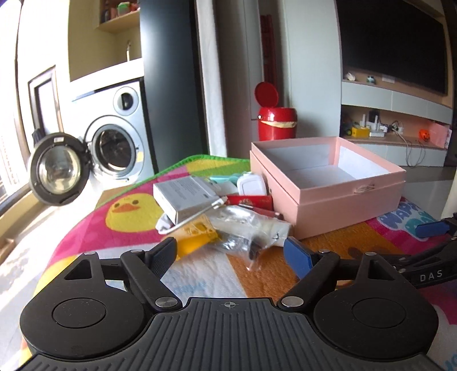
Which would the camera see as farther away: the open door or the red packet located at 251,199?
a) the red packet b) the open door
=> b
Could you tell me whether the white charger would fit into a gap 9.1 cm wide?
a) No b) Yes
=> b
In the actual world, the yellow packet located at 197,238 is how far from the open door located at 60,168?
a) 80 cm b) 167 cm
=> b
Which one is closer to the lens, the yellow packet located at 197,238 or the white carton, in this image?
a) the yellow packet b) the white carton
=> a
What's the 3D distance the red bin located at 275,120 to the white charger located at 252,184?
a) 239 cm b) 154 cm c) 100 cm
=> c
